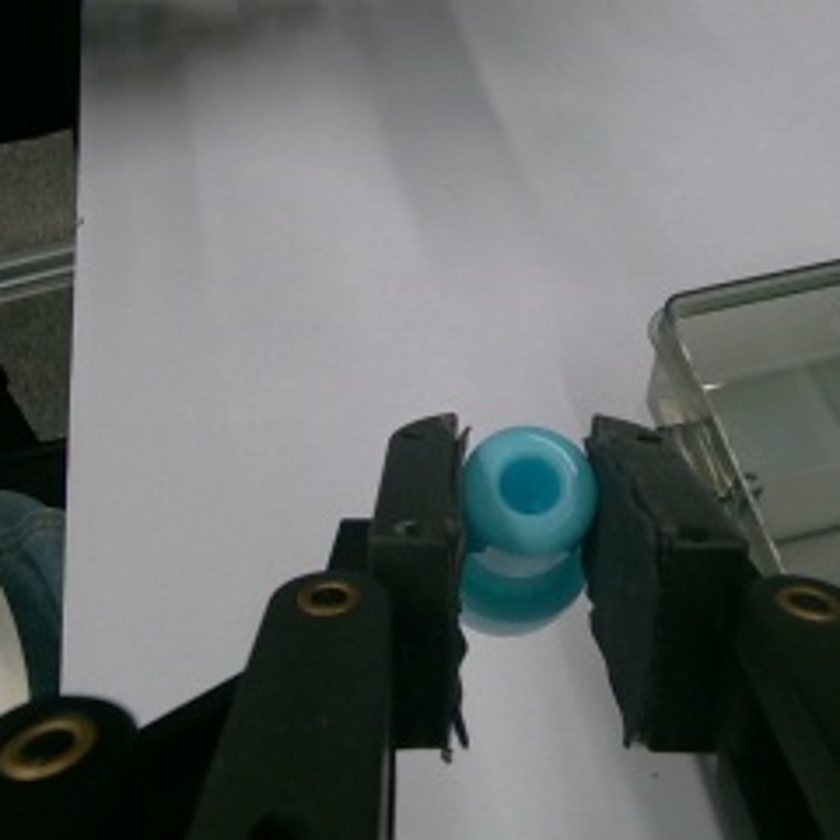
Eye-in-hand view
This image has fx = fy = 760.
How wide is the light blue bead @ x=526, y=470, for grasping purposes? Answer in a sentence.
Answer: It measures about 1.5 cm.
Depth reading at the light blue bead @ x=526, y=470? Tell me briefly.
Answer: Maybe 8.3 cm.
